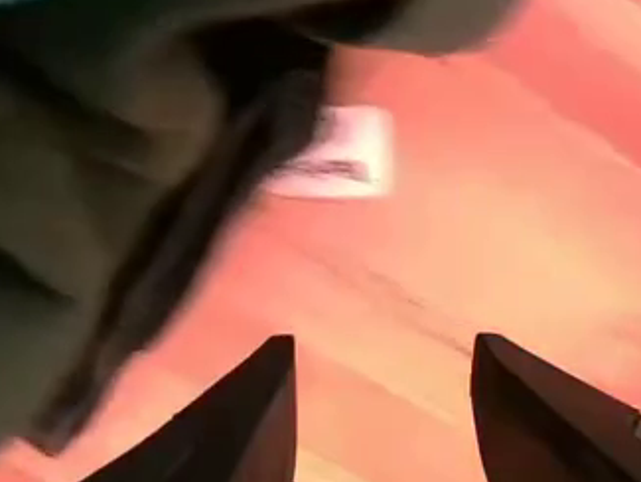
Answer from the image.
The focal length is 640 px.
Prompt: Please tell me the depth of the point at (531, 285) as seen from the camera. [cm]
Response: I'd estimate 25.5cm.

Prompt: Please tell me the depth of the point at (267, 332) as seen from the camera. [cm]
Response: I'd estimate 27.1cm.

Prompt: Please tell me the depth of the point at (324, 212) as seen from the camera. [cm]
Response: I'd estimate 25.3cm.

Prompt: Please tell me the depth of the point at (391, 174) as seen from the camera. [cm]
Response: I'd estimate 24.6cm.

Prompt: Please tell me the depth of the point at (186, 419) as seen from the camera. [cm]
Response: I'd estimate 7.1cm.

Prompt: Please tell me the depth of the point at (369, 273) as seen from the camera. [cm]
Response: I'd estimate 25.9cm.

